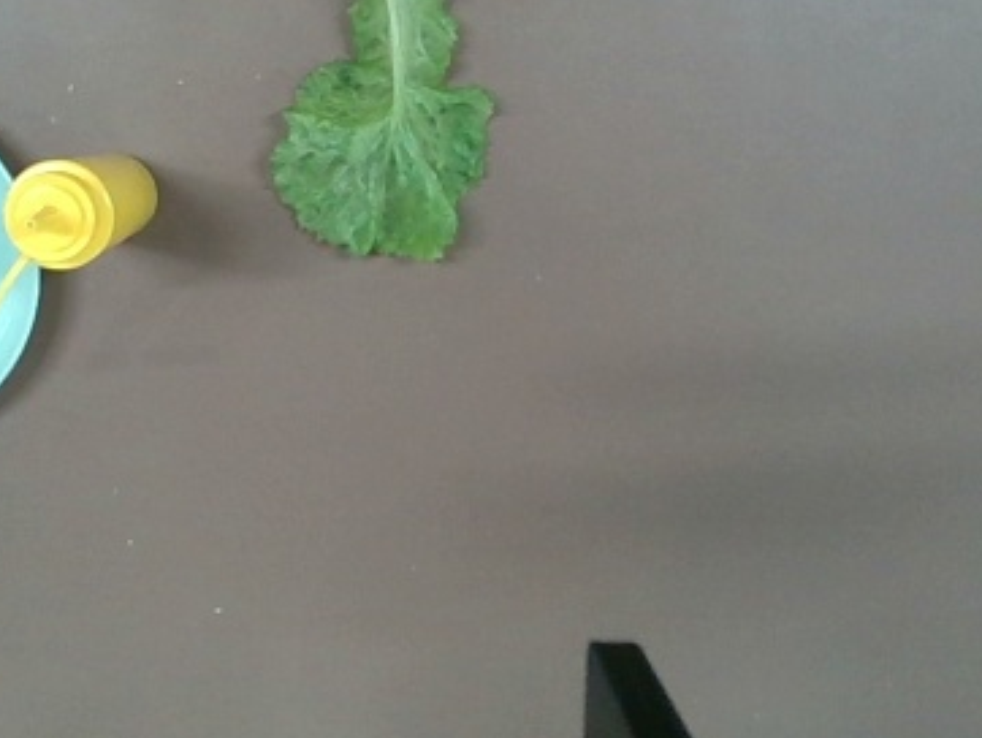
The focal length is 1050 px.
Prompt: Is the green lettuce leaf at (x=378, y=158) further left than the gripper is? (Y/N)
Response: N

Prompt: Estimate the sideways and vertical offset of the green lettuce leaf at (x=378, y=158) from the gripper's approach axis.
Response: 2.6 cm right, 8.0 cm up

